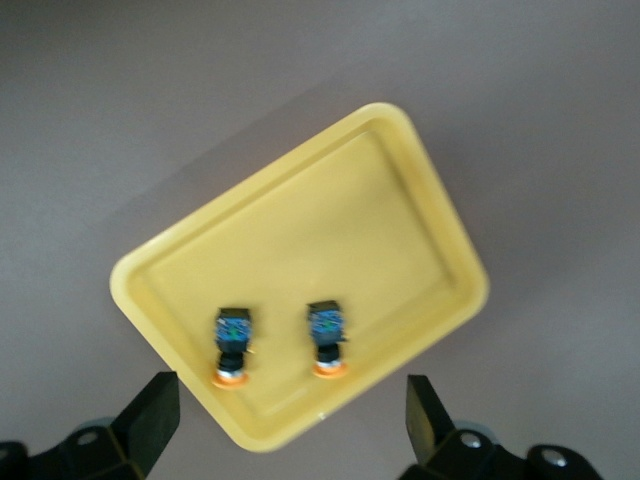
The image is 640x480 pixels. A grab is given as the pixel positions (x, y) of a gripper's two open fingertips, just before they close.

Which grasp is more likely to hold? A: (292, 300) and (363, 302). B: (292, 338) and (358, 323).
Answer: B

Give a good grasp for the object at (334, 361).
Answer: [[301, 342], [351, 334]]

